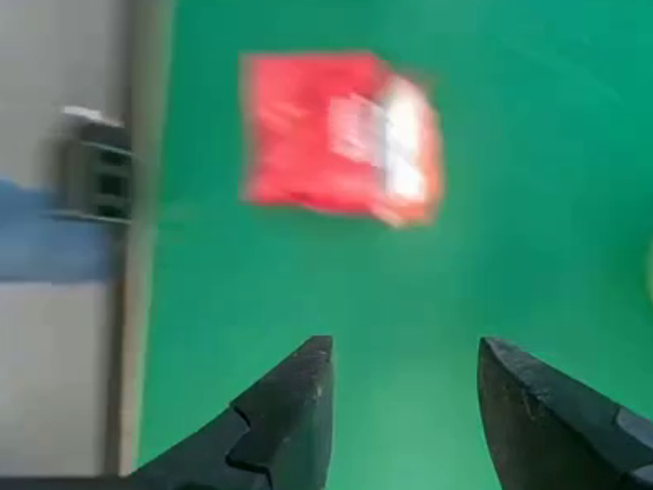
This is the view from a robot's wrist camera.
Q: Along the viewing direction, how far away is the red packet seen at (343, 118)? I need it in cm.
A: 30.4 centimetres
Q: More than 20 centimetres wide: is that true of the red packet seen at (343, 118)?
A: no
